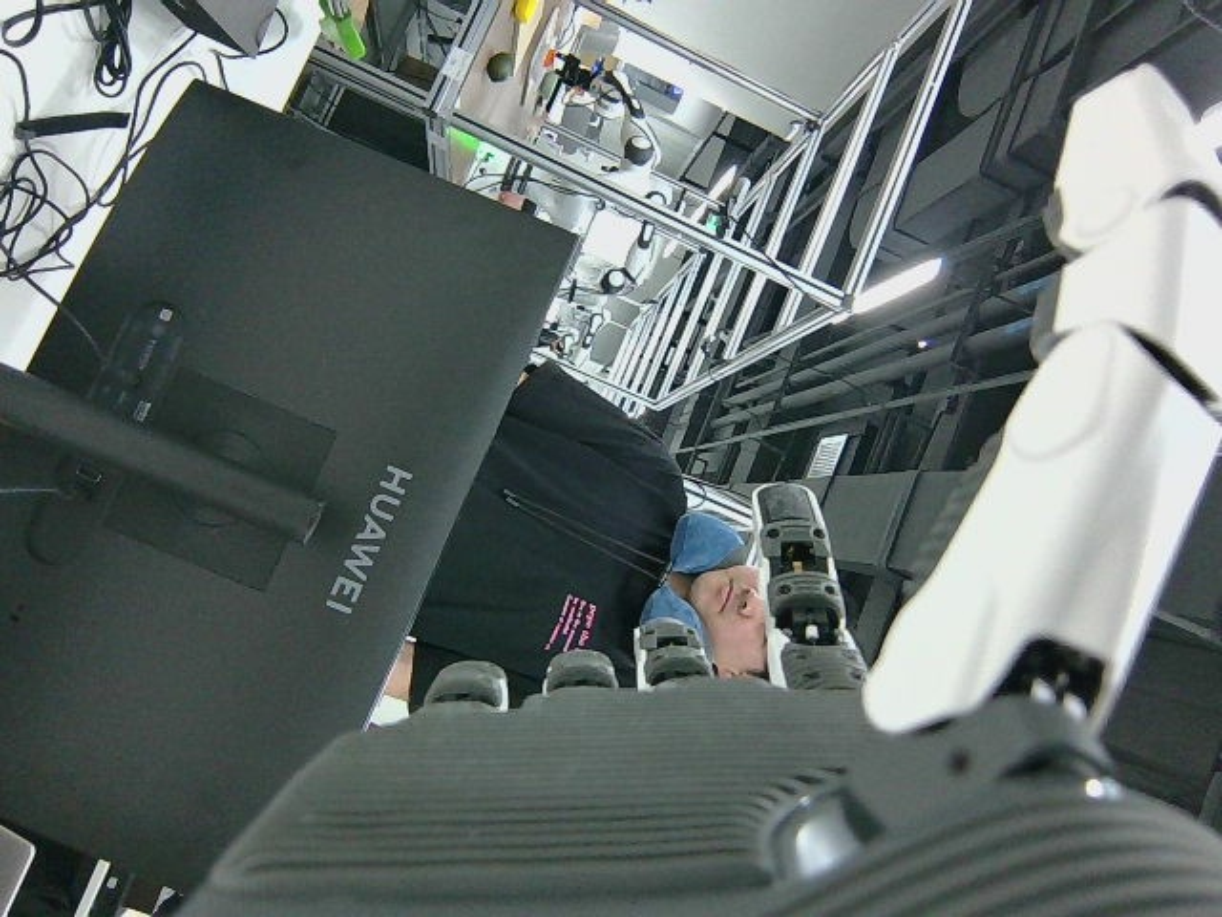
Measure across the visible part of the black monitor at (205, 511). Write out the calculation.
Physical size ≈ 52.2 cm
Endpoints: (62, 841), (363, 149)
Size in the image = √((363 − 62)² + (841 − 149)²) = 755 px
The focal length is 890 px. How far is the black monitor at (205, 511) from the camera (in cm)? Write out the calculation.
Distance from the camera = focal length × physical size ÷ size in the image = 890 × 52.2 ÷ 755 = 61.5 cm
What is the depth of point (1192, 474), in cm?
8.7
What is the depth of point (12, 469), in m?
0.593
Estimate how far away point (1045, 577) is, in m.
0.084
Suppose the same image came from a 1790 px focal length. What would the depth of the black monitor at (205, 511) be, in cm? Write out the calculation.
Distance from the camera = focal length × physical size ÷ size in the image = 1790 × 52.2 ÷ 755 = 123.8 cm
